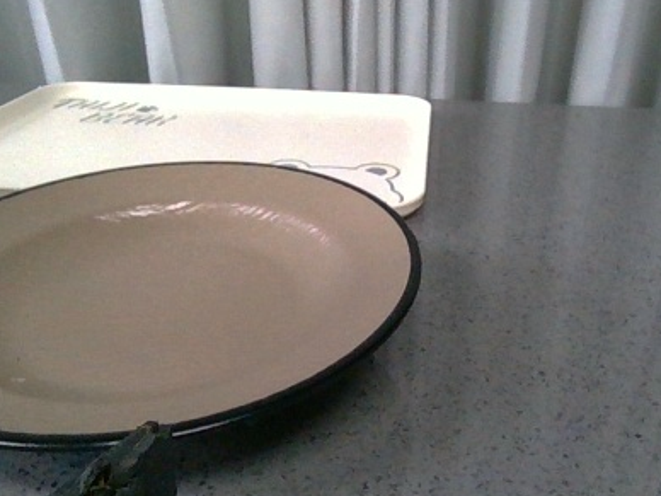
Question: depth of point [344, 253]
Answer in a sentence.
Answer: I'd estimate 32.3 centimetres.

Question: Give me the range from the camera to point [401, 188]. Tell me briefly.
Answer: Approximately 48.5 centimetres.

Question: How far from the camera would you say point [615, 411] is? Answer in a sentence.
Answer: I'd estimate 27.3 centimetres.

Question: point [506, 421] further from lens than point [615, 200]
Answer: No.

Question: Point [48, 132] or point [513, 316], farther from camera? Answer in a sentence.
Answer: It's point [48, 132].

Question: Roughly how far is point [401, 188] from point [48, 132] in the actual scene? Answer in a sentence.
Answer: That's roughly 33.2 centimetres.

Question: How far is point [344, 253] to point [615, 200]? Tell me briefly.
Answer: Looks like 25.5 centimetres.

